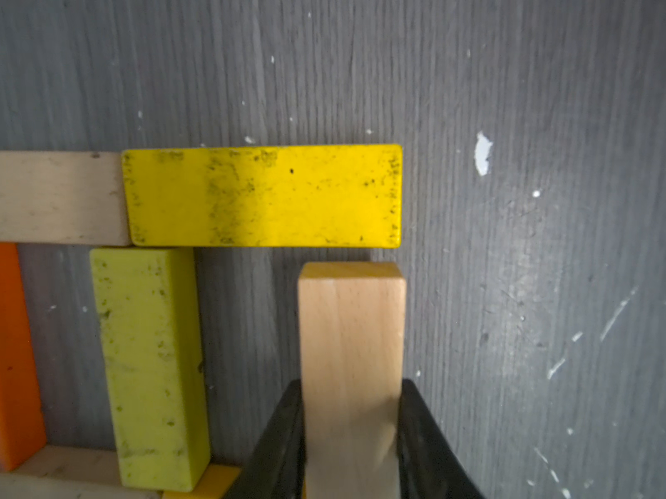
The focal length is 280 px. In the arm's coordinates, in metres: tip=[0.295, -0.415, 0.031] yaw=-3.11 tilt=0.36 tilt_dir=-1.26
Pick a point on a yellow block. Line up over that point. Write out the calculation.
Yellow block: pixel (304, 194)
Where the gripper would land: (346, 397)
Offset right in the picture ≈ -0.013 m
Offset up in the picture ≈ 0.064 m
Picture right, in the arm's axes = (cos(yaw), sin(yaw)) = (cos(-3.11), sin(-3.11)) = (-1.000, -0.032)
Picture up, in the arm's axes = (-sin(yaw), cos(yaw)) = (0.032, -1.000)
Move = offset right · picture right + offset up · picture up = -0.013 · (-1.000, -0.032) + 0.064 · (0.032, -1.000) = (0.015, -0.064) m
Goal = tip + move = (0.295, -0.415) + (0.015, -0.064) = (0.310, -0.479) m
Length of the move = √(0.015² + (-0.064)²) = 0.066 m
Lined up to begin with (within 0.02 m)? 0.066 ≥ 0.02, so no
